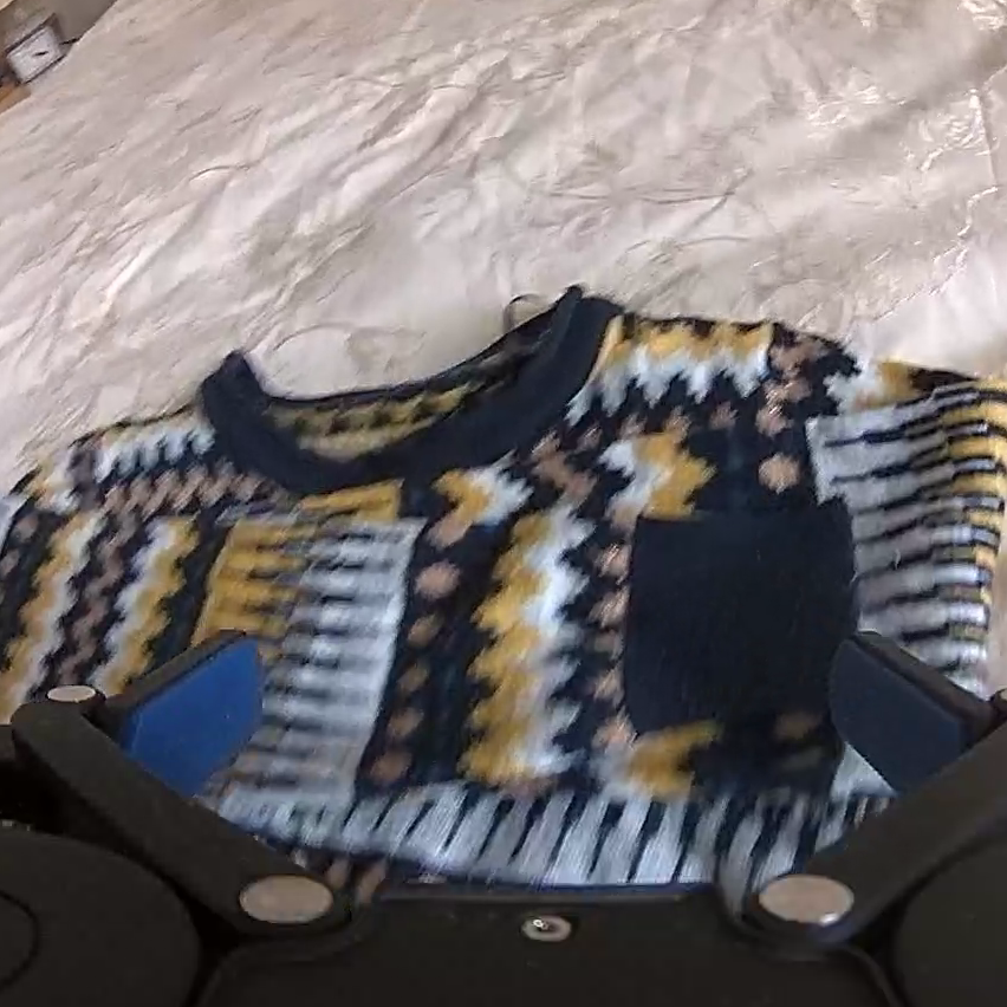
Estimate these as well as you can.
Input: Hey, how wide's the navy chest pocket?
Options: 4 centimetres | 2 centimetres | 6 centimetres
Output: 6 centimetres
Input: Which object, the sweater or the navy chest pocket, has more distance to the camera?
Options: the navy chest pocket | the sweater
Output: the sweater
